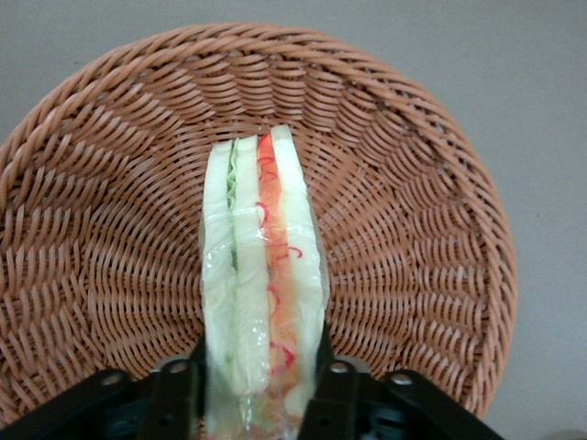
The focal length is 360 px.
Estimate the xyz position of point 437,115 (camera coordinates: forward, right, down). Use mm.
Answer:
(179, 71, -55)

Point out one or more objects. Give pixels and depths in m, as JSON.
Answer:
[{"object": "basket", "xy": [102, 192], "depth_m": 0.219}]

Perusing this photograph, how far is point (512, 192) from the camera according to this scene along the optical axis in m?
0.246

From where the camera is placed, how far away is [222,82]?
19.5 cm

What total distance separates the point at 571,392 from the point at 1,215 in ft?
1.279

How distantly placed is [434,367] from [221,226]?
0.528 ft

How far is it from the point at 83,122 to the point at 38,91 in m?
0.073

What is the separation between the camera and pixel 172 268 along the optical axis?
230mm

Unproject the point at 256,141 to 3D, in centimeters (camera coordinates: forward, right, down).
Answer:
(17.6, -2.0, -4.1)

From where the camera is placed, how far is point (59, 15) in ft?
0.720

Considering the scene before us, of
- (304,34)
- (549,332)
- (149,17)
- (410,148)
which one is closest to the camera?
(304,34)

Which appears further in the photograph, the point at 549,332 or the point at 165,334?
the point at 549,332

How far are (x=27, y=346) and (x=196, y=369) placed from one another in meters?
0.148

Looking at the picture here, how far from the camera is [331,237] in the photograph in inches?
9.00

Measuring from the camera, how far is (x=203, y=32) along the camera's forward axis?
0.172 metres

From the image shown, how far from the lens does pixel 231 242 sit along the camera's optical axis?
0.147m

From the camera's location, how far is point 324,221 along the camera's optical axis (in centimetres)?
22.8

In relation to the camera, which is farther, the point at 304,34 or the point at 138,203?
the point at 138,203
